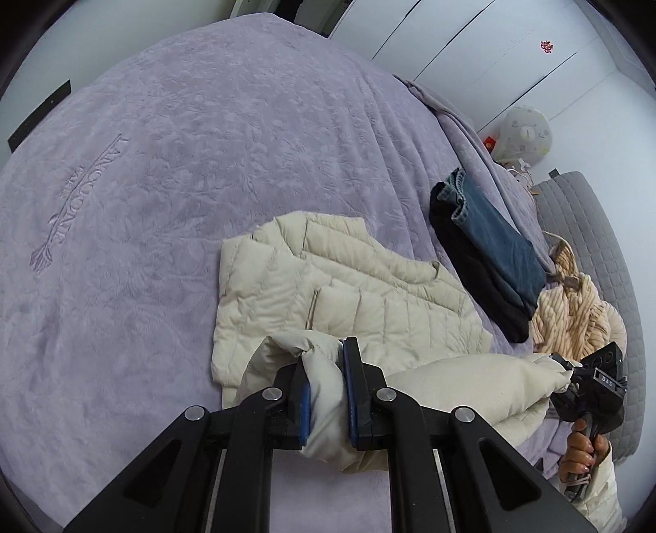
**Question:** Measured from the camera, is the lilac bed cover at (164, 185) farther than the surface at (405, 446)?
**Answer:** Yes

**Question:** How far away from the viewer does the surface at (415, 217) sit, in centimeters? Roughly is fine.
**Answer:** Around 49 cm

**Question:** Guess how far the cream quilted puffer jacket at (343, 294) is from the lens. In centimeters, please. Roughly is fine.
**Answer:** Around 31 cm

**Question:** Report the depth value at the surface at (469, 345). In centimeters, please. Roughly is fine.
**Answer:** Around 41 cm

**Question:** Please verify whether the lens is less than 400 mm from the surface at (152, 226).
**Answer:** Yes

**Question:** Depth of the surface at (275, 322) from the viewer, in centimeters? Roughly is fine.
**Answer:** Around 27 cm

